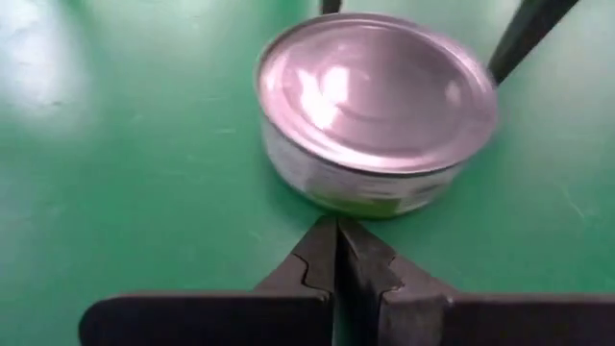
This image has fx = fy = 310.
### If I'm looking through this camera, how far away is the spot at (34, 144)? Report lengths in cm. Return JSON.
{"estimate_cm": 12.6}

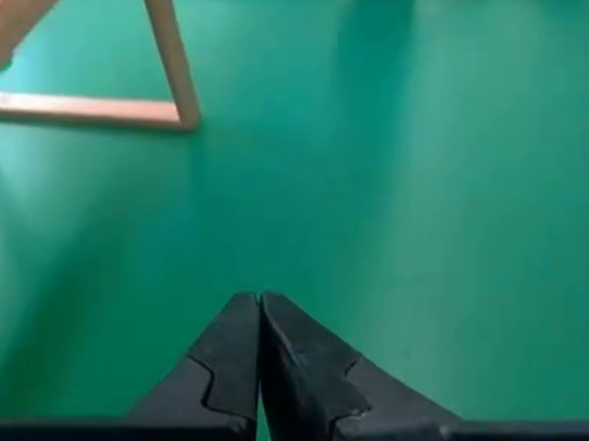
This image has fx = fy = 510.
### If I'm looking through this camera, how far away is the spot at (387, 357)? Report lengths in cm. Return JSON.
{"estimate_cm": 25.4}

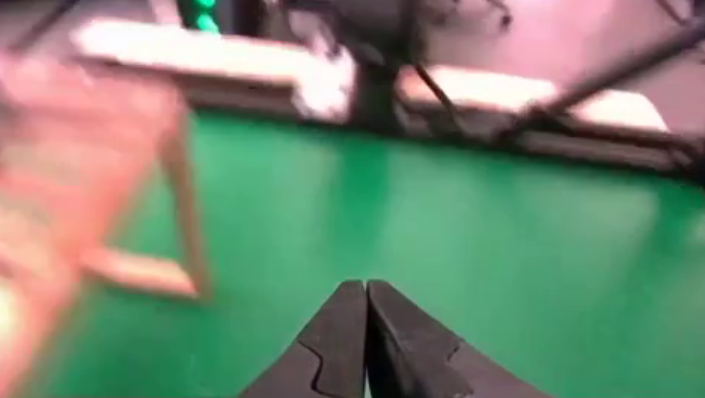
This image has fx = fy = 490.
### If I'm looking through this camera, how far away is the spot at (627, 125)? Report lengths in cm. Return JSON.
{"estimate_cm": 58.7}

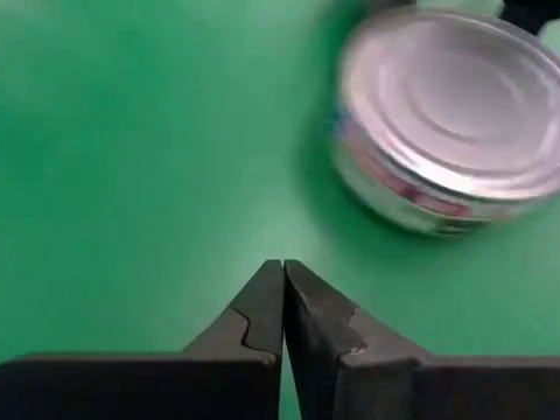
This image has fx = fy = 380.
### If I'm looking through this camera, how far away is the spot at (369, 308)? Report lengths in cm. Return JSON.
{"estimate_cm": 13.8}

